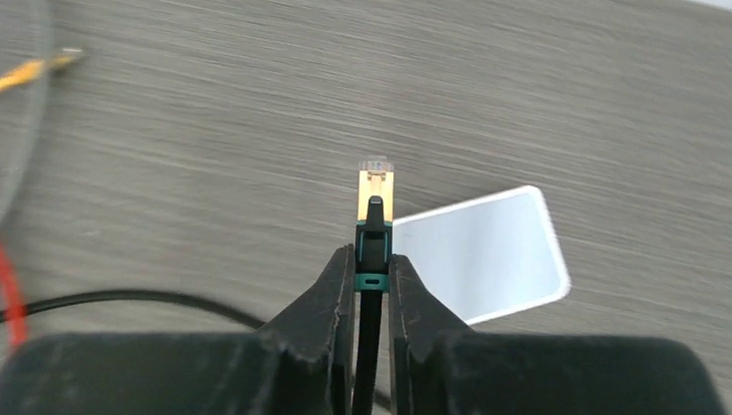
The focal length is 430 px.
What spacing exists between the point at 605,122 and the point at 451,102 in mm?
110

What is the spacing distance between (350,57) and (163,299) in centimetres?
20.0

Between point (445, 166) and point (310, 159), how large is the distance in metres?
0.09

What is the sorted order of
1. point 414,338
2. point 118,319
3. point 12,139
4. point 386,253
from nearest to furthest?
point 414,338 → point 386,253 → point 118,319 → point 12,139

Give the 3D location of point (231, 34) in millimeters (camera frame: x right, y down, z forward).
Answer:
(-93, -120, 306)

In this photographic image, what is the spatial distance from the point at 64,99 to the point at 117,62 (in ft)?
0.14

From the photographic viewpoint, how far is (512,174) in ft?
0.95

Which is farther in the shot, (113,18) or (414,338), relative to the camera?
(113,18)

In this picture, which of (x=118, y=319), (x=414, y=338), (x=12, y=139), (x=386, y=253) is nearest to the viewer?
(x=414, y=338)

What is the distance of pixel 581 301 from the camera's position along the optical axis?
0.27m

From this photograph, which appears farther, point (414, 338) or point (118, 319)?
point (118, 319)

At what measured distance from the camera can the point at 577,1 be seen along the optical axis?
31.6cm

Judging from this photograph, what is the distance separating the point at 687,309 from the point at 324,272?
0.908 feet

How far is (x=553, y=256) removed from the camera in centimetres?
25.7

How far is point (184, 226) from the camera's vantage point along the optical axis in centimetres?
28.0

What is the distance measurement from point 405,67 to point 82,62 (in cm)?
22.0

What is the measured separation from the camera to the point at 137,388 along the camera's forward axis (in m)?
0.03

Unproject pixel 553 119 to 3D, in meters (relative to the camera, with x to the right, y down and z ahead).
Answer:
(0.131, -0.061, 0.298)

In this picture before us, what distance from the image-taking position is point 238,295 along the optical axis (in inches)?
10.73

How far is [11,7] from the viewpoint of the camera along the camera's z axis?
0.31 m

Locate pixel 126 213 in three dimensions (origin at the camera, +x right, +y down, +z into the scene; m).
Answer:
(-0.153, 0.004, 0.281)

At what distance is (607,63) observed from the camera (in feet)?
1.01

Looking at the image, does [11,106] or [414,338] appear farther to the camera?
[11,106]
